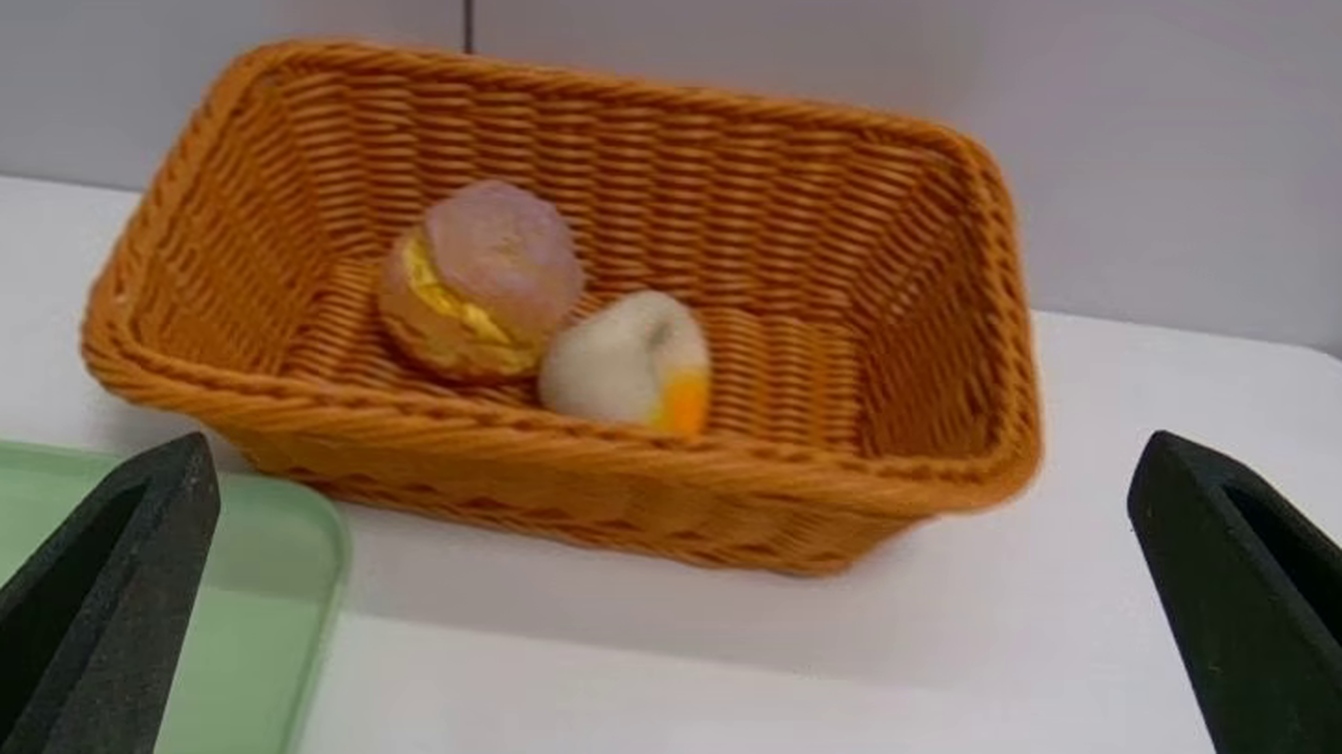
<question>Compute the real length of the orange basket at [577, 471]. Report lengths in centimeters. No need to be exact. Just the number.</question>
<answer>30</answer>
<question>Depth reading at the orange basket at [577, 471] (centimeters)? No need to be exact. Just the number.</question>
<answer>35</answer>
